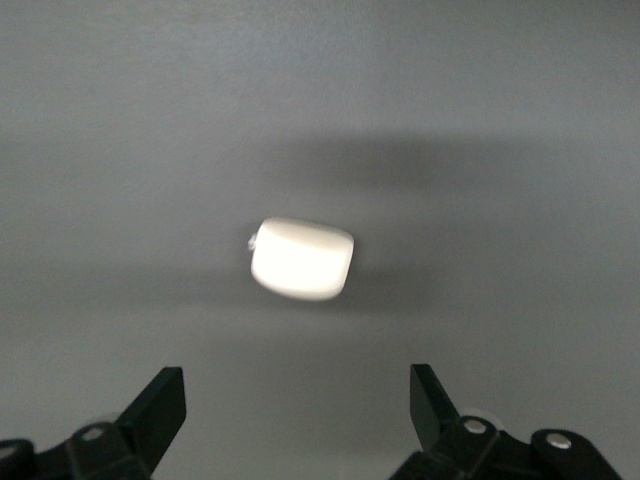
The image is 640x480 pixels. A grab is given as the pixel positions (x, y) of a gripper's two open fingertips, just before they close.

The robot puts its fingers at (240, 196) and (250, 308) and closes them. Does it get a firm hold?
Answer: No

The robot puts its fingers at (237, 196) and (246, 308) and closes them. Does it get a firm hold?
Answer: No

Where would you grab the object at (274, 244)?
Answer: [[285, 302], [323, 202]]

